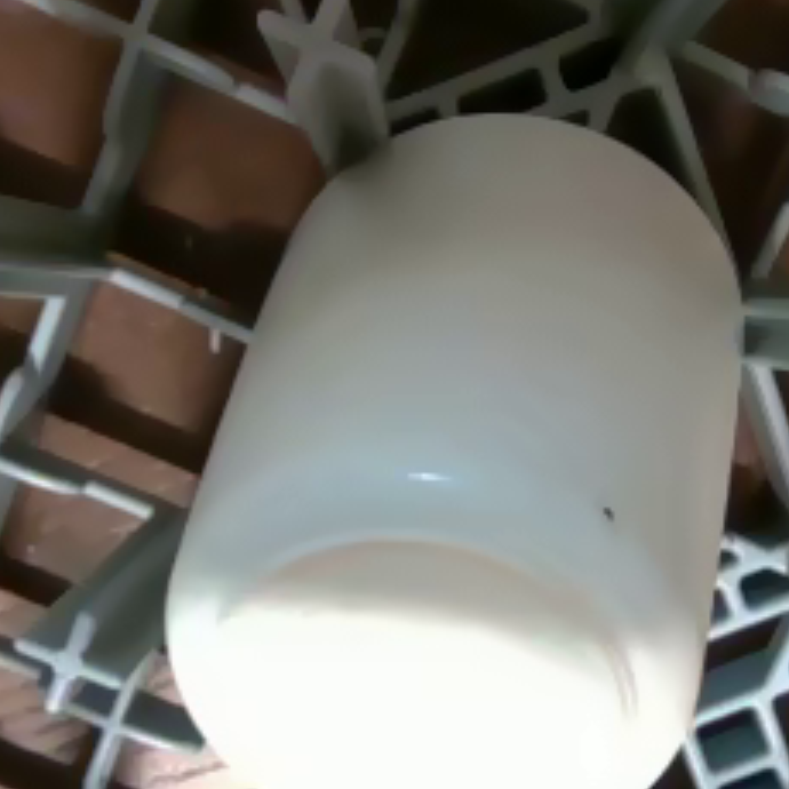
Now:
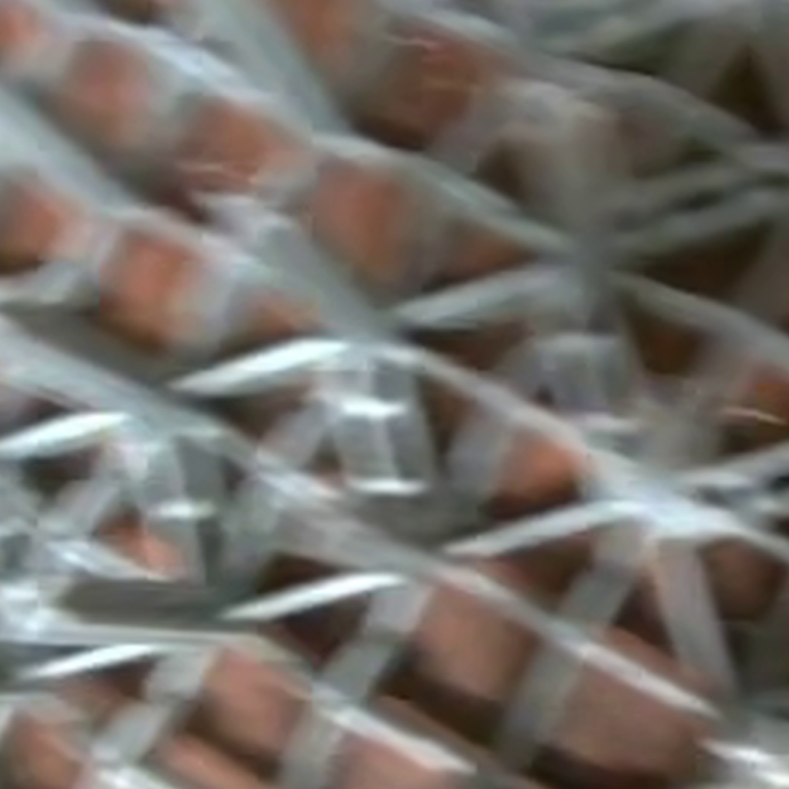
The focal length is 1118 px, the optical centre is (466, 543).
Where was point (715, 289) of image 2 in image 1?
out of view
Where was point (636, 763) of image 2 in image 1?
[258, 221]
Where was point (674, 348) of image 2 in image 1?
out of view
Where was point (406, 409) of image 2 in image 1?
out of view
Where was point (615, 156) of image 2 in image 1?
out of view
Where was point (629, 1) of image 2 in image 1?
out of view
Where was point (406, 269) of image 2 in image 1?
out of view
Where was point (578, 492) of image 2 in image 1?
out of view
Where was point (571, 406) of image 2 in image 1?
out of view
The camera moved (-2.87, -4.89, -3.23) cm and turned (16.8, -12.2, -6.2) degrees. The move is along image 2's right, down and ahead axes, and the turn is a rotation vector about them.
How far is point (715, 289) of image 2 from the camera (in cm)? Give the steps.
Same point in image 1: out of view, so can't triangulate
Depth by eye ≈ 24.7 cm
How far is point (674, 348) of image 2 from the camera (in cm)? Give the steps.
Same point in image 1: out of view, so can't triangulate
Depth by eye ≈ 24.9 cm
